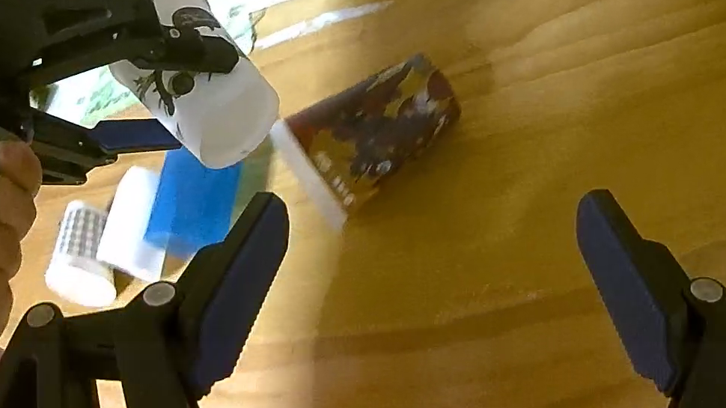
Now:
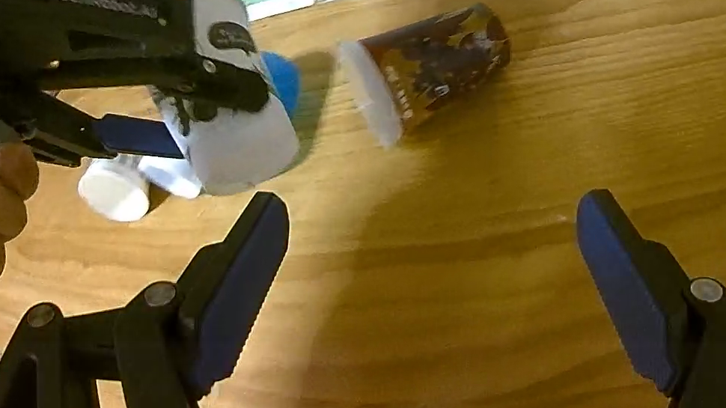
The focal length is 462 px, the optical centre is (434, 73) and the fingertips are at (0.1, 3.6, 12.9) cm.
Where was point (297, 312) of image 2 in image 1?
[261, 403]
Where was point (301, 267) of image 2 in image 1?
[259, 357]
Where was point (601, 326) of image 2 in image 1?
[577, 404]
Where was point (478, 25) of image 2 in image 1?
[418, 84]
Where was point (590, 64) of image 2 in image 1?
[556, 105]
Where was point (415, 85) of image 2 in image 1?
[353, 169]
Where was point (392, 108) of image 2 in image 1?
[331, 197]
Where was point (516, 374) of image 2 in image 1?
out of view
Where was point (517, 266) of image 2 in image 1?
[488, 349]
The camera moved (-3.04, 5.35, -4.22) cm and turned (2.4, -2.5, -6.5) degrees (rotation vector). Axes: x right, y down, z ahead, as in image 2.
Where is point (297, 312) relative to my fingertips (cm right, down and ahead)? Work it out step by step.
In image 1: (261, 403)
Lens distortion: too large to triangulate
Estimated depth: about 27.6 cm
Right of the camera: about -9.4 cm
Down from the camera: about 16.3 cm
From the fingertips = (right, down, depth) - fingertips = (-9.4, 16.3, 27.6) - (0.1, 3.6, 12.9) = (-9.5, 12.7, 14.7) cm
Would closing now pinch that exact spot? no
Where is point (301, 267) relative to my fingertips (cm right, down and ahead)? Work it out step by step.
In image 1: (259, 357)
Lens distortion: too large to triangulate
Estimated depth: about 29.8 cm
Right of the camera: about -9.5 cm
Down from the camera: about 13.8 cm
From the fingertips = (right, down, depth) - fingertips = (-9.5, 13.8, 29.8) - (0.1, 3.6, 12.9) = (-9.6, 10.2, 16.9) cm
Would closing now pinch that exact spot? no
